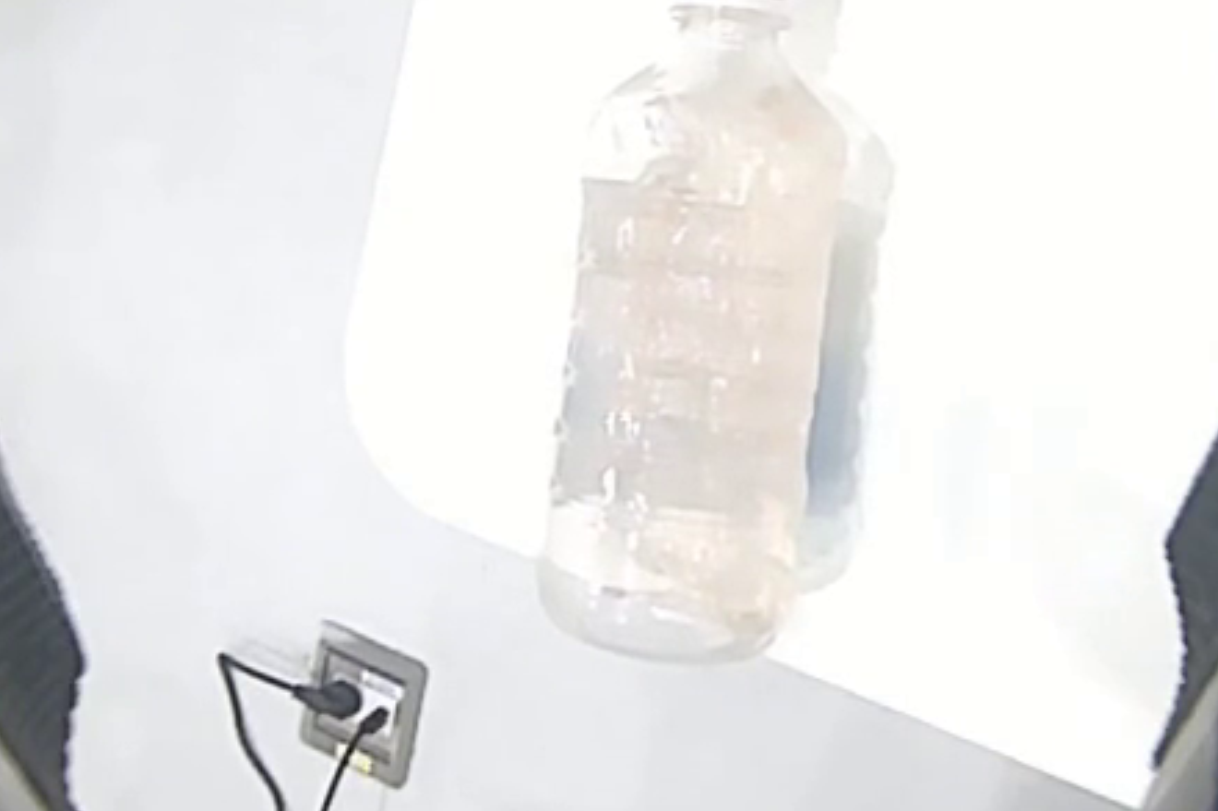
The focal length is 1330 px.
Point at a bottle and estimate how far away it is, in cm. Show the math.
Location: (712, 156)
Edges: (577, 282), (822, 310)
Span in the image = √((822 − 577)² + (310 − 282)²) = 247 px
Physical span ≈ 6.3 cm
Depth = focal length × physical span / span in the image = 1330 × 6.3 / 247 = 33.9 cm
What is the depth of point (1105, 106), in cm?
32.8
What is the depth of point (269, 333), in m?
1.20
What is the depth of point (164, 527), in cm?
125.1
